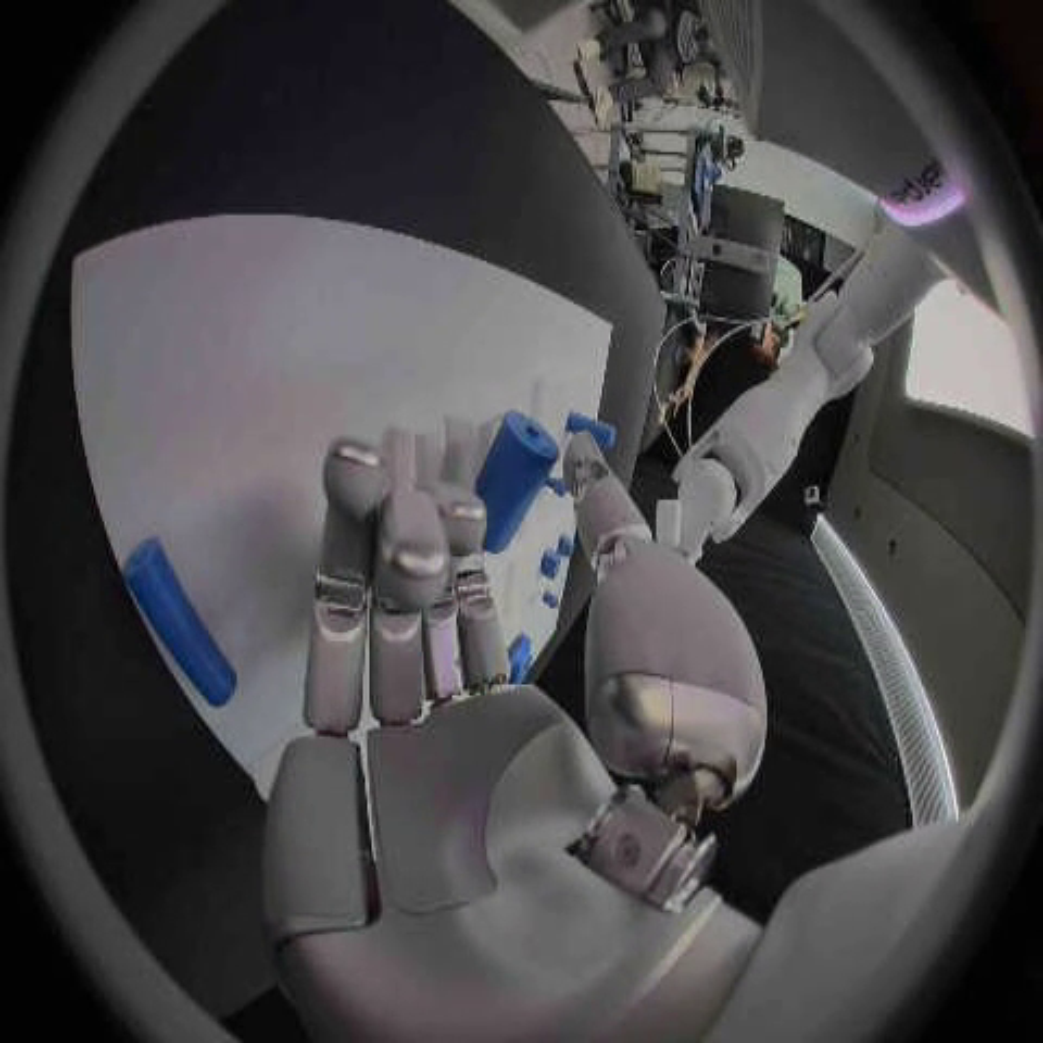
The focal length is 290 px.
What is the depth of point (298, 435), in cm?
8.5
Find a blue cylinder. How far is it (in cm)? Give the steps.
Pixel: (522, 455)
Edge pixels: (484, 472), (532, 496)
Span in pixels = √((532 − 484)² + (496 − 472)²) = 54 px
Real span ≈ 2.9 cm
Distance from the camera = focal length × real span / span in pixels = 290 × 2.9 / 54 = 15.6 cm
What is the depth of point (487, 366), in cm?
15.6
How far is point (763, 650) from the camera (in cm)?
104.3
